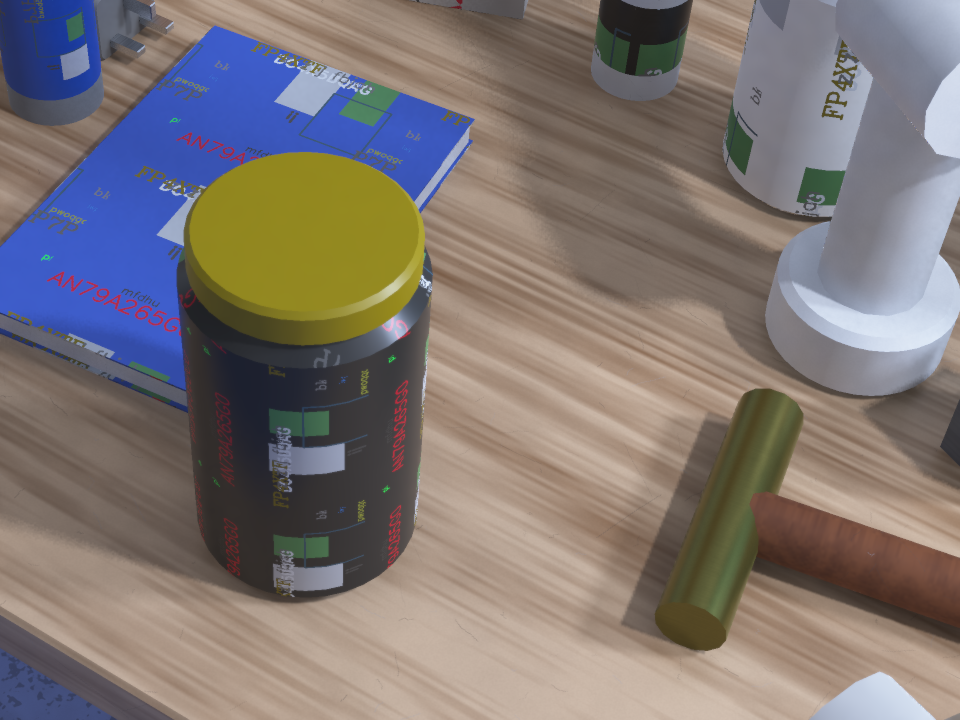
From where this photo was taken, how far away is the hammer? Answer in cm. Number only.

65.0

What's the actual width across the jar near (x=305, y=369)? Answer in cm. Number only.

8.0

